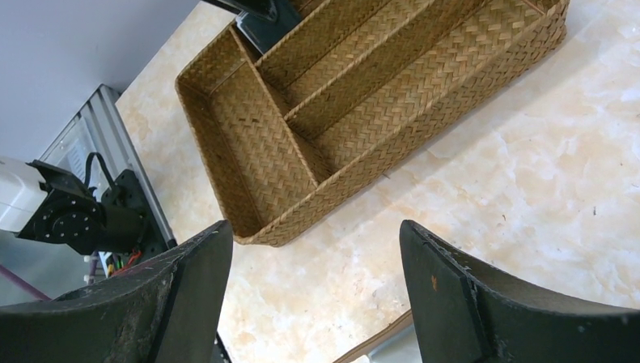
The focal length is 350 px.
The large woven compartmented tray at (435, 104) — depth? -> It's about 280 millimetres away.
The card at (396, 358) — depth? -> It's about 307 millimetres away.
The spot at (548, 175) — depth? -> It's about 285 millimetres away.
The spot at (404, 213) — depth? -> It's about 333 millimetres away.
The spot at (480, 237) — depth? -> It's about 298 millimetres away.
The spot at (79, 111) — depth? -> It's about 648 millimetres away.
